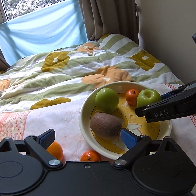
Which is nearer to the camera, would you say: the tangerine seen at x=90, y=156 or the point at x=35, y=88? The tangerine seen at x=90, y=156.
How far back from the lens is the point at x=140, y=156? 2.9 inches.
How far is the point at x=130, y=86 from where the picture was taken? 11.3 inches.
